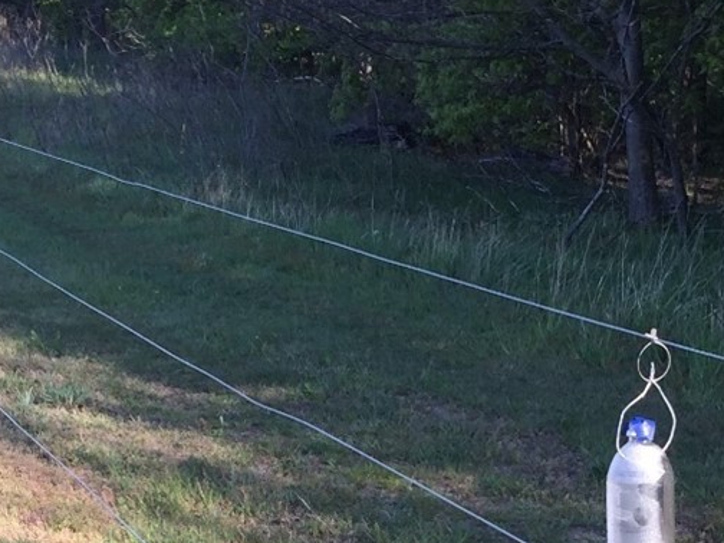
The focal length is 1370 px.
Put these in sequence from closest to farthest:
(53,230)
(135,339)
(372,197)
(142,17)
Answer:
1. (135,339)
2. (53,230)
3. (372,197)
4. (142,17)

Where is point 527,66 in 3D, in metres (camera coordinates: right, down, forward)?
(1.89, -2.33, 15.81)

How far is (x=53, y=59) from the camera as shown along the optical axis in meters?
24.6

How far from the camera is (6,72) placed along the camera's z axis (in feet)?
75.9

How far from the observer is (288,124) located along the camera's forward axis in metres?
18.6

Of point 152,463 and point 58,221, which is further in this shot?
point 58,221

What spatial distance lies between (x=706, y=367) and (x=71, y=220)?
303 inches

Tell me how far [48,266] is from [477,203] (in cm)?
711

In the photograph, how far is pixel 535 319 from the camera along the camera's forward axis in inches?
364

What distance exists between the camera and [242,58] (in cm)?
2244

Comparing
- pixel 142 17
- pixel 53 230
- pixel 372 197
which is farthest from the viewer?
pixel 142 17

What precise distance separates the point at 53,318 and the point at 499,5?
7057 millimetres

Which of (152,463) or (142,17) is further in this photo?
(142,17)

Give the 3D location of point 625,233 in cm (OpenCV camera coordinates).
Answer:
(253, -36, 1329)

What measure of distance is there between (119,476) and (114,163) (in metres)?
10.9

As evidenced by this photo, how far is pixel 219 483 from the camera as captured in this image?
6136 mm

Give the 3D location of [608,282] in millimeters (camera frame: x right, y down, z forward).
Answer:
(1844, 83, 10332)

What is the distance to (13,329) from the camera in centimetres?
924

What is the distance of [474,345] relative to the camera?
8882 mm

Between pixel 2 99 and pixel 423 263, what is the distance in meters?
12.6

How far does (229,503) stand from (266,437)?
110 cm

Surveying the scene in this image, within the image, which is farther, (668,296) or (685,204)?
(685,204)

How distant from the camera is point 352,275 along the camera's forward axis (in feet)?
35.8
